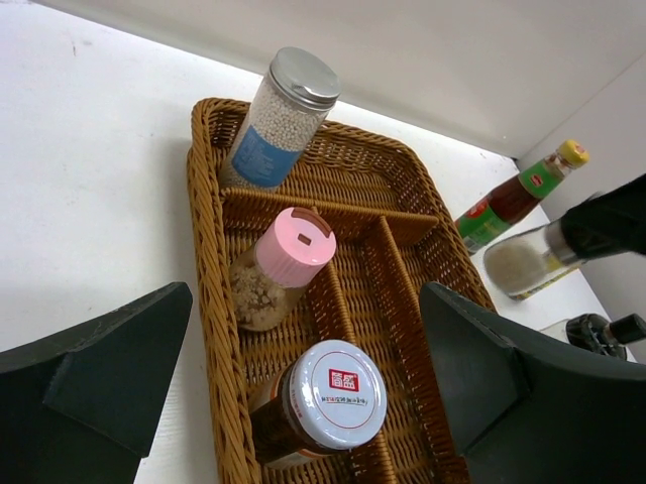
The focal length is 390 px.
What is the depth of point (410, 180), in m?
0.51
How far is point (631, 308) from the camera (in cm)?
68.2
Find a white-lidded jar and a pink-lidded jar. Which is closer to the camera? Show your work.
White-lidded jar: at (321, 407), depth ~ 21.7 cm
Pink-lidded jar: at (270, 276), depth ~ 27.0 cm
Comparison: 21.7 < 27.0
Answer: white-lidded jar
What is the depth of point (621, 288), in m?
0.70
